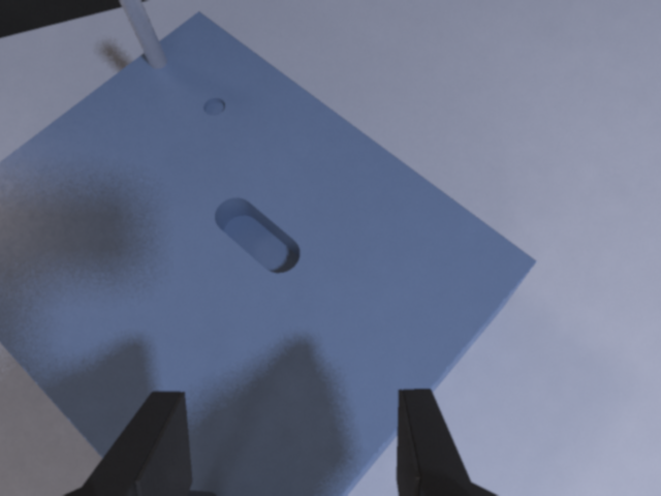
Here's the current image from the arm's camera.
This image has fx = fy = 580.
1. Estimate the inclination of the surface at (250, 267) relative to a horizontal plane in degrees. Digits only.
0
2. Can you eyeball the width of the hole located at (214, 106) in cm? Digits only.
1
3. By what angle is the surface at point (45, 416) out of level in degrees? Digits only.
0
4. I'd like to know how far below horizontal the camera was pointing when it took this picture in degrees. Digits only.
66
